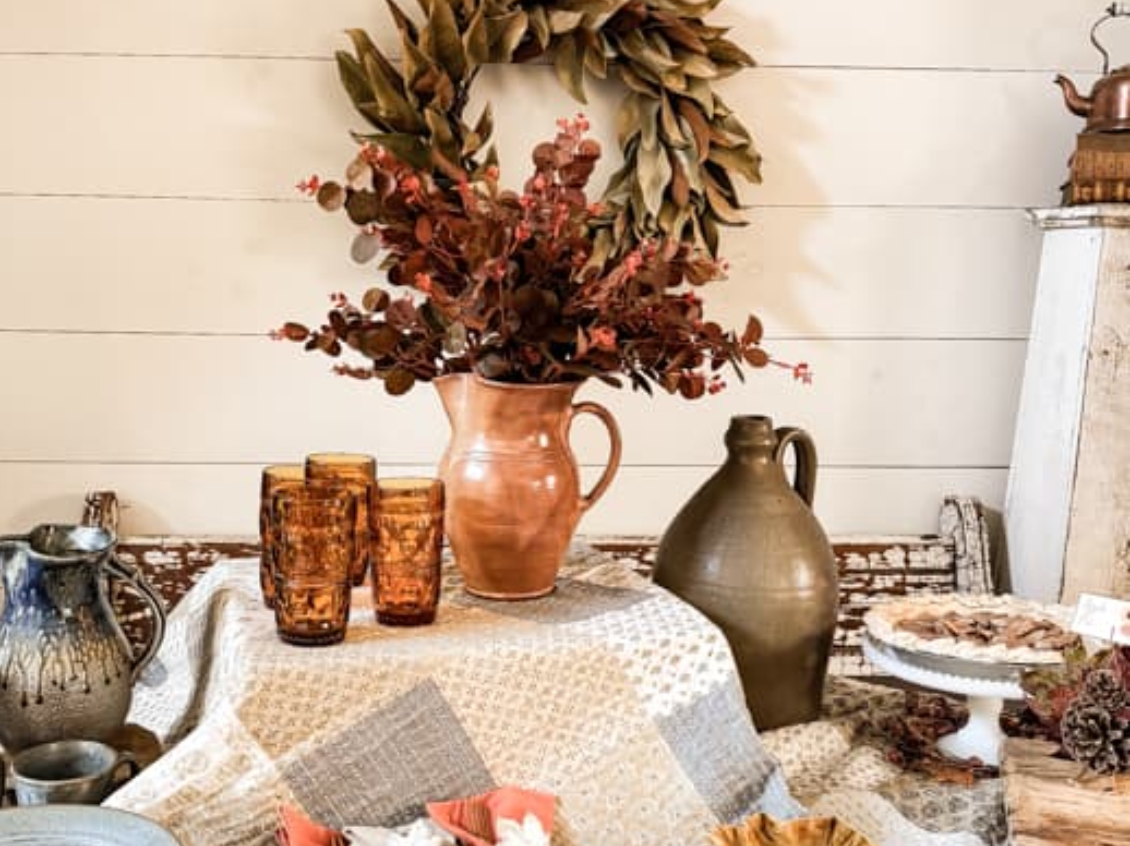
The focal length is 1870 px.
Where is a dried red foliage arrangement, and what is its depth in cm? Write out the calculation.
Pixel: (518, 284)
Opposite edges: (304, 188), (806, 371)
Span in pixels = √((806 - 304)² + (371 - 188)²) = 534 px
Physical span ≈ 47.6 cm
Depth = focal length · physical span / span in pixels = 1870 · 47.6 / 534 = 166.7 cm
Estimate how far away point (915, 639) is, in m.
1.737
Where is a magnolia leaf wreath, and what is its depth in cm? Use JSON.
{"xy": [581, 38], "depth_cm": 251.8}
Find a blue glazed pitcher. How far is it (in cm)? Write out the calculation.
Pixel: (62, 637)
Opposite edges: (51, 740), (73, 524)
Span in pixels = √((73 - 51)² + (740 - 524)²) = 217 px
Physical span ≈ 18.5 cm
Depth = focal length · physical span / span in pixels = 1870 · 18.5 / 217 = 159.4 cm
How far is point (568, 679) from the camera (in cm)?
162.7
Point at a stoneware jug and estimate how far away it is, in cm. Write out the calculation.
Pixel: (760, 567)
Opposite edges: (738, 415), (784, 722)
Span in pixels = √((784 - 738)² + (722 - 415)²) = 310 px
Physical span ≈ 29.2 cm
Depth = focal length · physical span / span in pixels = 1870 · 29.2 / 310 = 176.1 cm
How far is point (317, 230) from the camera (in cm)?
264.1
